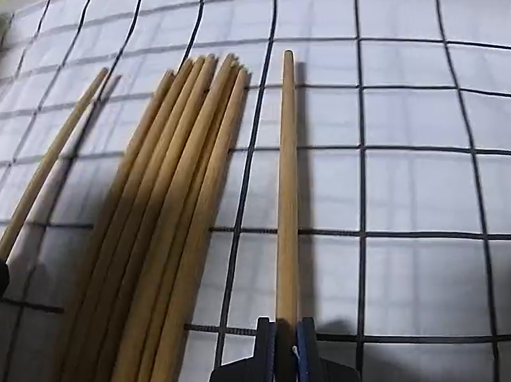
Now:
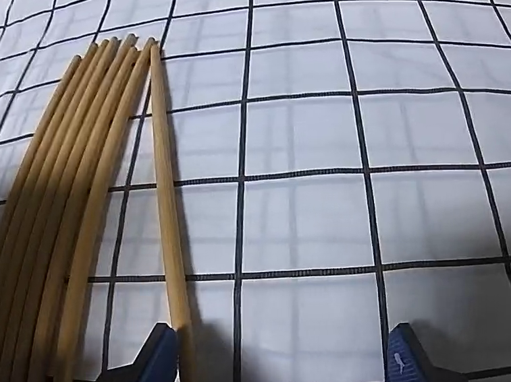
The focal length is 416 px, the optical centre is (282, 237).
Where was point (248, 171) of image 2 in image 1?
[370, 226]
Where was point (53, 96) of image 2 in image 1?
[146, 111]
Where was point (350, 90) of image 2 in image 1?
[468, 147]
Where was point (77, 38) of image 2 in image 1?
[166, 49]
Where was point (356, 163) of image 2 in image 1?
[476, 228]
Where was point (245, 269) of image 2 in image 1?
[367, 331]
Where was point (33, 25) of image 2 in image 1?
[114, 28]
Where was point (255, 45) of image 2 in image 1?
[367, 84]
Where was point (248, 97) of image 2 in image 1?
[366, 143]
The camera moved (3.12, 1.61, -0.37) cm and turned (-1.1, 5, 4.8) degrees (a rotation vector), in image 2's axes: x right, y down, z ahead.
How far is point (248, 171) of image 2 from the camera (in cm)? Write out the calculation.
Match in image 1: (370, 226)
Lens distortion: small
Corrected for the turn = (370, 226) rotated by (1.1, -5, -4.8) degrees = (331, 212)
Disparity in x = 331 - 248 = 83 px
Pixels from centre = 331 - 282 = 49 px
Depth = (focal length · move right - pixels from centre · move ahead) / disparity = (416 · 3.12 - 49 · (-0.37)) / 83 = (1297.92 - (-18.13)) / 83 = 1316.05 / 83 = 15.9 cm
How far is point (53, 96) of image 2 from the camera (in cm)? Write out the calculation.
Match in image 1: (146, 111)
Lens distortion: too large to triangulate
Estimated depth ≈ 18.3 cm
